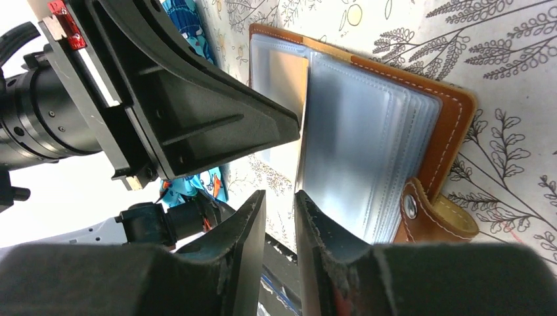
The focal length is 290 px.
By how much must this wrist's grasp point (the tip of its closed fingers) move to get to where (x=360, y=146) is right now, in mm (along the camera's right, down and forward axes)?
(38, -25, -17)

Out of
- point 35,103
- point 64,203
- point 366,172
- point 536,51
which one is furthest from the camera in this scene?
point 64,203

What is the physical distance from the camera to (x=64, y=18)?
126mm

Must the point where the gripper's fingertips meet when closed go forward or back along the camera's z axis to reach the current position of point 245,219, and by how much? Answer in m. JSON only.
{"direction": "back", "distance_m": 0.049}

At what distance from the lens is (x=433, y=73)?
106mm

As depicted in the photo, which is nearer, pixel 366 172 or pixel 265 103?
pixel 366 172

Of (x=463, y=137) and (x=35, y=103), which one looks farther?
(x=35, y=103)

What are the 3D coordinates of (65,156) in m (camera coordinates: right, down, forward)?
(-0.140, -0.003, 0.182)

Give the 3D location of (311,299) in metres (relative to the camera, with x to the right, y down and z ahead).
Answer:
(0.008, 0.035, 0.072)

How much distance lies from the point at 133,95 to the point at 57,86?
0.155 feet

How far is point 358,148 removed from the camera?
13.4cm

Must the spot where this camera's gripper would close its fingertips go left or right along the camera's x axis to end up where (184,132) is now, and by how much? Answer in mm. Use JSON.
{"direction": "left", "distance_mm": 55}

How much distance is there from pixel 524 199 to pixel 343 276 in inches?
3.32

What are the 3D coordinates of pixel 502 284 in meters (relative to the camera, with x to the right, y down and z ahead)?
(0.023, 0.013, 0.030)

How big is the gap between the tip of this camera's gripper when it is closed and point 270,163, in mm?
76

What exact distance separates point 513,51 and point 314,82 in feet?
0.278

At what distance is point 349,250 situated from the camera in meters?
0.072

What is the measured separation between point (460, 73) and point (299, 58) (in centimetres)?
8.6

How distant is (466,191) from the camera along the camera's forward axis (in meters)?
0.107

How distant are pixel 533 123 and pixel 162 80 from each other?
0.158m

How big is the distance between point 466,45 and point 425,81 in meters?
0.017

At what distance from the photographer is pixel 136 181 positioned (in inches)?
6.03

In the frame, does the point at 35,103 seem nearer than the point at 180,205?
Yes

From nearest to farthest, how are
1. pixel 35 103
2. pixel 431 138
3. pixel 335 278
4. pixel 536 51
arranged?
pixel 335 278 < pixel 536 51 < pixel 431 138 < pixel 35 103

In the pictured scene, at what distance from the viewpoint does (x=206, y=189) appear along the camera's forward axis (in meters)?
0.386

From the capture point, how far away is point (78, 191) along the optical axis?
2.206 ft

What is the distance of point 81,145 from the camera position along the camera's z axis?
0.169 meters
